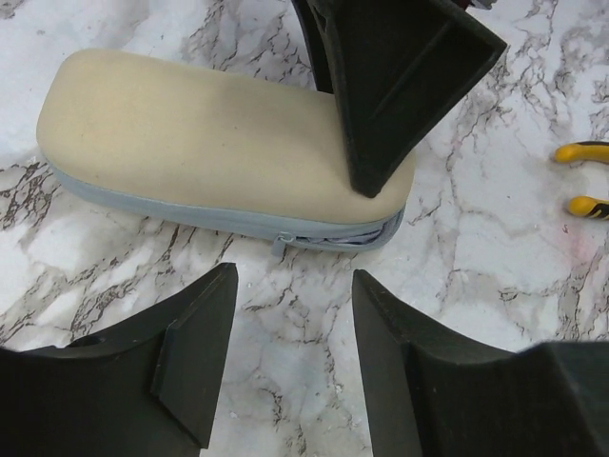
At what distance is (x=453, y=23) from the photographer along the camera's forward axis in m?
0.127

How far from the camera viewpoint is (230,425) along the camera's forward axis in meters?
0.181

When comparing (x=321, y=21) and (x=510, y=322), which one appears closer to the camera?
(x=321, y=21)

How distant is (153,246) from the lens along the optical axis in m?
0.201

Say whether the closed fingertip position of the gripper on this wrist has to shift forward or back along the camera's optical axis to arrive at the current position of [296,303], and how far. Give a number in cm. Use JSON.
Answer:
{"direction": "forward", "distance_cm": 5.5}

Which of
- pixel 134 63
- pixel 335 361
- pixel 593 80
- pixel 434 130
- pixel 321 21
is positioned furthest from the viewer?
pixel 593 80

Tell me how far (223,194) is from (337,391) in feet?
0.382

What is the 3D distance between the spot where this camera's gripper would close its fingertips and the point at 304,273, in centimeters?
6.1

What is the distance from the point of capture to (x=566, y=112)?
0.284 meters

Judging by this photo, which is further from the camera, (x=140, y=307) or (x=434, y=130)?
(x=434, y=130)

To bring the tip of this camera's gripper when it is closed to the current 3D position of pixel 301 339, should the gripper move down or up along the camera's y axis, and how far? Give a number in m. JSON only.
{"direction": "down", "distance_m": 0.038}

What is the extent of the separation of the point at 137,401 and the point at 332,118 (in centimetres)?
14.9

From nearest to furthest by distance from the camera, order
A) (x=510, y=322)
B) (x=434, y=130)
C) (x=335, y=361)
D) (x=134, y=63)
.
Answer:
(x=134, y=63), (x=335, y=361), (x=510, y=322), (x=434, y=130)

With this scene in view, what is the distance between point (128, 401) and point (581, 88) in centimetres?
37.1

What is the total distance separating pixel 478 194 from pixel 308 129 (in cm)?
13.5

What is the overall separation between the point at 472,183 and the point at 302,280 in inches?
5.29

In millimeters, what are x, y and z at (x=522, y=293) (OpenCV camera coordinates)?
(134, 38, 229)

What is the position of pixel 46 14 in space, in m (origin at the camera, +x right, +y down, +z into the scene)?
(-0.165, -0.138, 0.234)

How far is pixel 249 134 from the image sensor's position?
169 millimetres

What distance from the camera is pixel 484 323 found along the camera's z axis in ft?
0.719

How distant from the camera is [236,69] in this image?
0.803 ft

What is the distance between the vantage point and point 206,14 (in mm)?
254

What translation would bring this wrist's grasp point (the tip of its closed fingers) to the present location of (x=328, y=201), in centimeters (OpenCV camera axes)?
(1.6, -3.3, 2.5)

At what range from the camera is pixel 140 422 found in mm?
69

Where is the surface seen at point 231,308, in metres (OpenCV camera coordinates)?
(-0.030, 0.030, 0.147)

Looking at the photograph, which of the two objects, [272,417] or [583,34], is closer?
[272,417]

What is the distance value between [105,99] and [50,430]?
15.5cm
